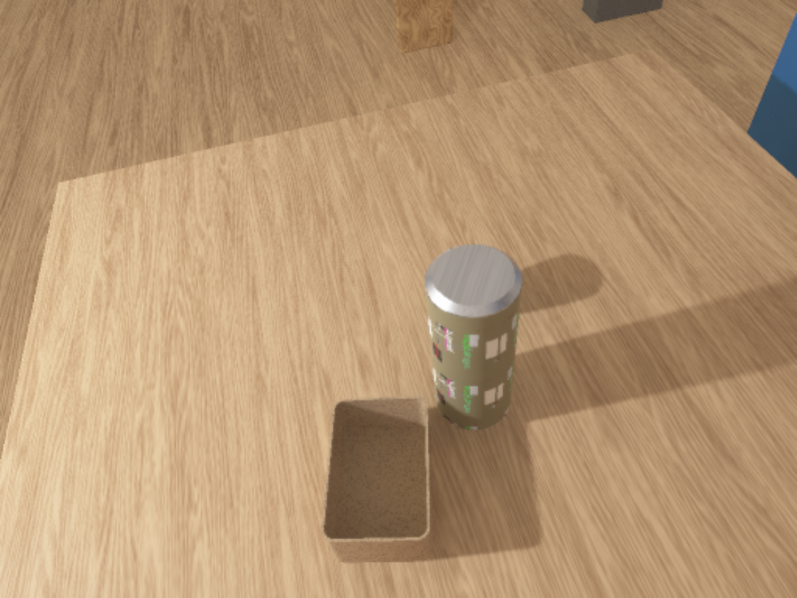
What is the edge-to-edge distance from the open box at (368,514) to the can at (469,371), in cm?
1.3
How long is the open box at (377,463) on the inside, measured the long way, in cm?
8.8
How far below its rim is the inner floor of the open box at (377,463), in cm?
3.8
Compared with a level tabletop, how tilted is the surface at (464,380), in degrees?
90
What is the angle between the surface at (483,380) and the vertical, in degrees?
0
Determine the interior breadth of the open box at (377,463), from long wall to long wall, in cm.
5.9
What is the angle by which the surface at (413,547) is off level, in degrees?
89
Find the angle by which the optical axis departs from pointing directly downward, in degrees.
40
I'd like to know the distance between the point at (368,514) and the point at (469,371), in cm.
11.6
